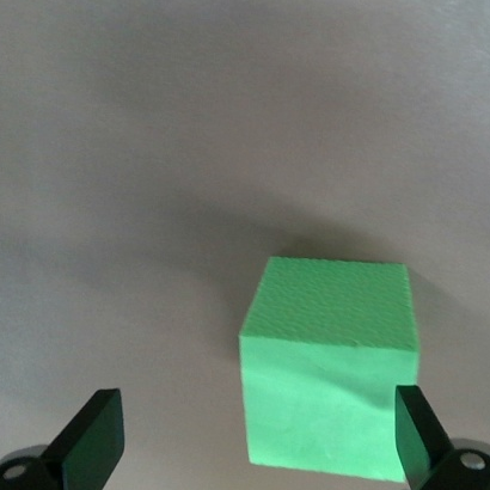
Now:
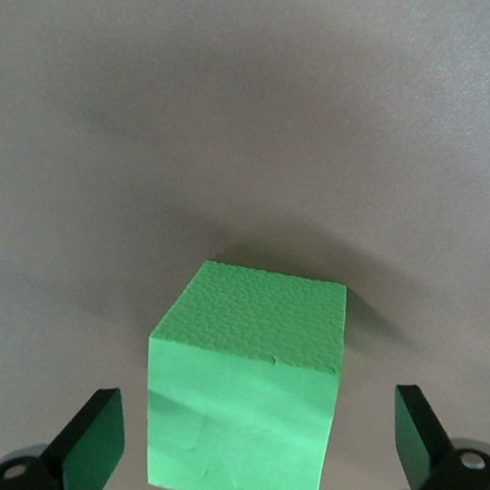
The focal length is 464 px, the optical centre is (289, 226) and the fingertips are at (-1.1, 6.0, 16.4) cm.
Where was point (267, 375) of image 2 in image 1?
[350, 358]
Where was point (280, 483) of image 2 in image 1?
[370, 452]
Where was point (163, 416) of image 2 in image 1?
[258, 403]
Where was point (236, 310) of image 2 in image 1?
[310, 301]
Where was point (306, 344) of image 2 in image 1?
[381, 326]
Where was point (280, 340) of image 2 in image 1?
[356, 324]
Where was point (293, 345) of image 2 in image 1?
[370, 328]
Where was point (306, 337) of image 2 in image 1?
[380, 319]
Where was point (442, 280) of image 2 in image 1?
out of view
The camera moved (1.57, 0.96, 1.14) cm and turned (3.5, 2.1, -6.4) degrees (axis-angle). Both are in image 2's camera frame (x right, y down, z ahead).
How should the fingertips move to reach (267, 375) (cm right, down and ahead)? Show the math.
Same point in image 1: (350, 358)
Lens distortion: small
With the camera's turn undone = (350, 358) rotated by (-3.5, -2.1, 6.4) degrees = (317, 394)
Shift in x = 317 - 267 = 50 px
Pixels from centre = 317 - 289 = 28 px
Depth = (focal length × move right - pixels from centre × move ahead) / shift = (464 × 1.57 - 28 × 1.14) / 50 = (728.48 - 31.92) / 50 = 696.56 / 50 = 13.9 cm
Right of the camera = (x - centre x) × depth / focal length = (267 - 289) × 13.9 / 464 = -0.7 cm
Down from the camera = (y - centre y) × depth / focal length = (375 - 226) × 13.9 / 464 = 4.5 cm
From the fingertips = (right, down, depth) - fingertips = (-0.7, 4.5, 13.9) - (-1.1, 6.0, 16.4) = (0.4, -1.5, -2.5) cm
Is that point where the fingertips would close? maybe
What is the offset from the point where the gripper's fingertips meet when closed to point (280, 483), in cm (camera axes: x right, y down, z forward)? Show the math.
Same point in image 1: (370, 452)
Lens distortion: small
With the camera's turn undone = (370, 452) rotated by (-3.5, -2.1, 6.4) degrees = (327, 494)
Shift in x = 327 - 280 = 47 px
Pixels from centre = 327 - 289 = 38 px
Depth = (focal length × move right - pixels from centre × move ahead) / shift = (464 × 1.57 - 38 × 1.14) / 47 = (728.48 - 43.32) / 47 = 685.16 / 47 = 14.6 cm
Right of the camera = (x - centre x) × depth / focal length = (280 - 289) × 14.6 / 464 = -0.3 cm
Down from the camera = (y - centre y) × depth / focal length = (483 - 226) × 14.6 / 464 = 8.1 cm
From the fingertips = (right, down, depth) - fingertips = (-0.3, 8.1, 14.6) - (-1.1, 6.0, 16.4) = (0.8, 2.1, -1.8) cm
Is that point where the fingertips would close? no
